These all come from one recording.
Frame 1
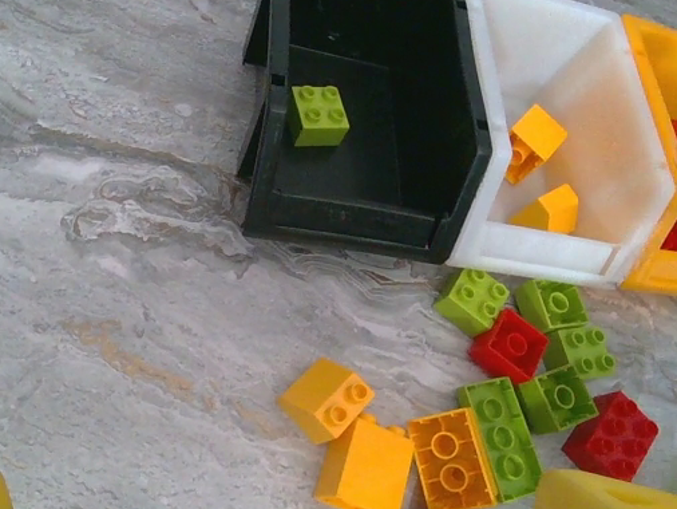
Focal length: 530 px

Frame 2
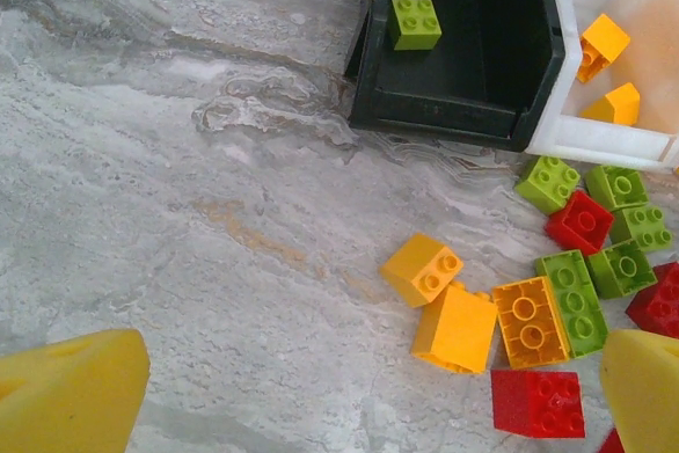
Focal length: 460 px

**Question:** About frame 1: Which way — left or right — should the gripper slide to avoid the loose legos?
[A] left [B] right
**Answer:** [A]

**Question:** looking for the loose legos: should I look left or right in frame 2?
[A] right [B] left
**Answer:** [A]

